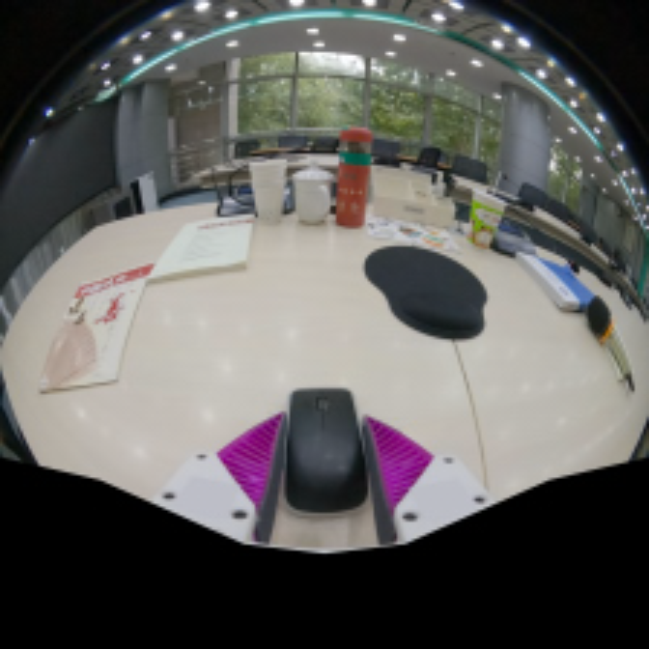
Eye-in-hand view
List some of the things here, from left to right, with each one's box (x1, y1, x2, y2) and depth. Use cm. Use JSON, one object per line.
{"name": "white paper booklet", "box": [151, 217, 255, 281], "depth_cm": 42.3}
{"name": "black office chair", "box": [235, 139, 261, 159], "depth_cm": 359.5}
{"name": "white paper cup", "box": [249, 159, 287, 223], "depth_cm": 44.6}
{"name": "black office chair", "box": [278, 136, 307, 151], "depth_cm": 346.9}
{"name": "black office chair", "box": [310, 136, 339, 154], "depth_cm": 232.9}
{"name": "red thermos bottle", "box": [336, 127, 374, 229], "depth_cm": 39.6}
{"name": "black mouse pad", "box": [365, 246, 487, 339], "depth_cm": 33.2}
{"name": "white paper booklet", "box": [365, 217, 461, 252], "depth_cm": 51.4}
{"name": "black office chair", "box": [452, 154, 487, 185], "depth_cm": 235.7}

